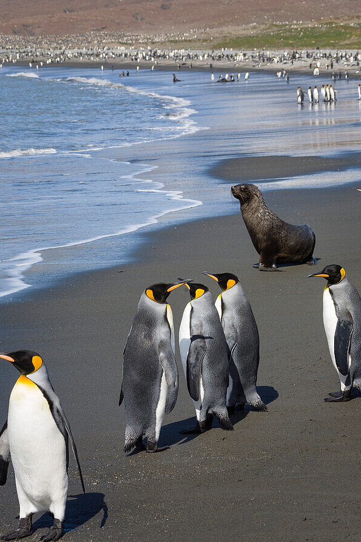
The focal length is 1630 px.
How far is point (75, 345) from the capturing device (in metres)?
11.7

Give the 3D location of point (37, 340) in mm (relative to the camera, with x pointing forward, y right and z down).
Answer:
(11974, -1053, 510)

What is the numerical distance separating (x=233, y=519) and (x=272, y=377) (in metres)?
3.29

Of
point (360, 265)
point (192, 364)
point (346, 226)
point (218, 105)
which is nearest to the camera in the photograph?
point (192, 364)

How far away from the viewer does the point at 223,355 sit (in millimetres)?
8987

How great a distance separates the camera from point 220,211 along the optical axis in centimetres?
2182

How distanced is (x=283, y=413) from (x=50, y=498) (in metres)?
2.29

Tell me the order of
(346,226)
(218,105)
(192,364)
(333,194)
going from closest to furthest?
(192,364) → (346,226) → (333,194) → (218,105)

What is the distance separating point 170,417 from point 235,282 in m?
0.89

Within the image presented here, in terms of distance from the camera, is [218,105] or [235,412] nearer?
[235,412]

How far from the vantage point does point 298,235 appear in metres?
16.5

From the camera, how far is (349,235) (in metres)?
18.2

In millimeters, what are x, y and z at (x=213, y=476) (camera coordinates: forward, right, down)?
(7717, 155, 973)

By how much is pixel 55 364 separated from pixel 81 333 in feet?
4.47

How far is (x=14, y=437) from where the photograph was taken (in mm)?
7162

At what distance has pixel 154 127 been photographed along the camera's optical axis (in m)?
46.8

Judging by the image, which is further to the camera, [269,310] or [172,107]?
[172,107]

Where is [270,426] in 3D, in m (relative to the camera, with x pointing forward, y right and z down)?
(8.79, 0.49, 0.84)

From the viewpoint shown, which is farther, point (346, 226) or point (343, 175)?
point (343, 175)

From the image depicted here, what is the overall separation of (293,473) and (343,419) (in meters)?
1.23

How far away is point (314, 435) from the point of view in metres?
8.45

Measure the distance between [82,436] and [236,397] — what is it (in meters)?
1.17

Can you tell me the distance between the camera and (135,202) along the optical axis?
78.8 ft
